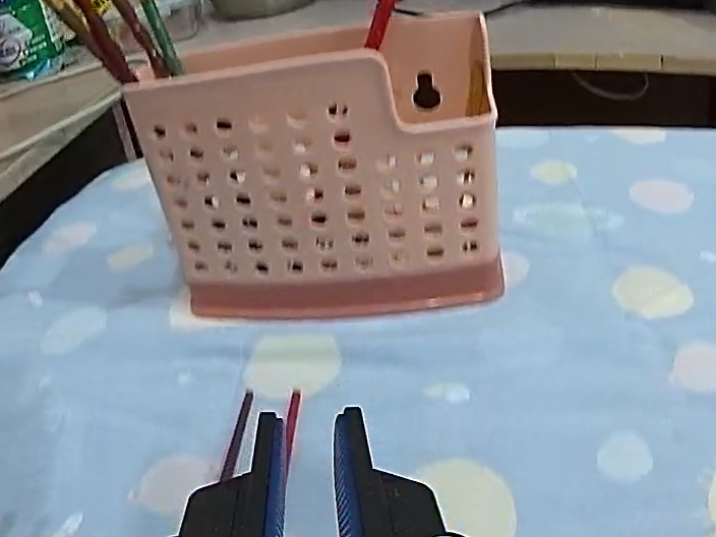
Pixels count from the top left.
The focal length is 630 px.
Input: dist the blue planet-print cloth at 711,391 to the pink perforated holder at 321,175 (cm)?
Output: My estimate is 21.8 cm.
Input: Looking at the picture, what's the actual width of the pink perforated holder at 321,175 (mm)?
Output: 179 mm, roughly.
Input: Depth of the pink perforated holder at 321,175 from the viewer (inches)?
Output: Somewhere near 12.1 in.
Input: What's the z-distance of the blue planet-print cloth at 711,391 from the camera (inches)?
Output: That's 9.8 in.
